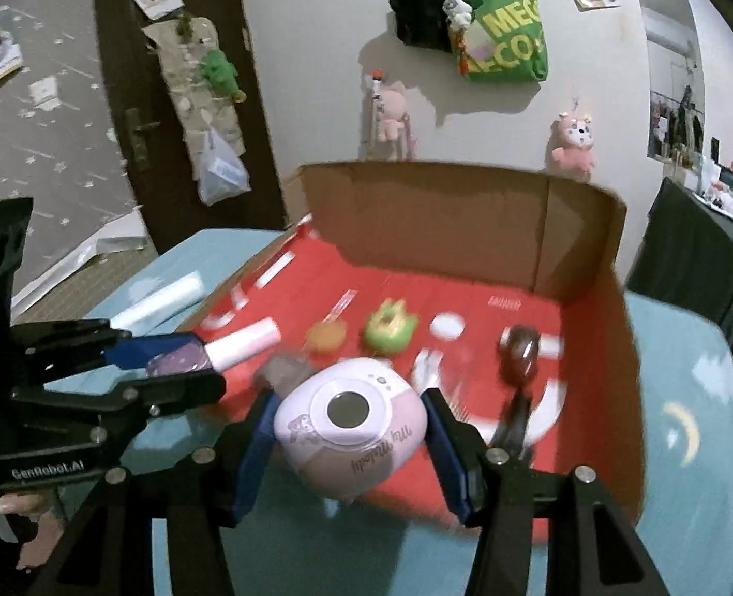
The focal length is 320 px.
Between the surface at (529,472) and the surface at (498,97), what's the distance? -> 126.4 centimetres.
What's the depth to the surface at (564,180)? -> 23.6 centimetres.
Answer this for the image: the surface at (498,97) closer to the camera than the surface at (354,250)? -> No.
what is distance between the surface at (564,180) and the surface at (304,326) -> 29.6 centimetres.
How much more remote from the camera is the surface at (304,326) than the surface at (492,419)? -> 10.8 centimetres.
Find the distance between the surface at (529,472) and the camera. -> 6.6 centimetres.
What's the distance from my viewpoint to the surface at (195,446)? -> 21.6 centimetres.
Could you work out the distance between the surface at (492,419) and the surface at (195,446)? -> 24.1 centimetres.
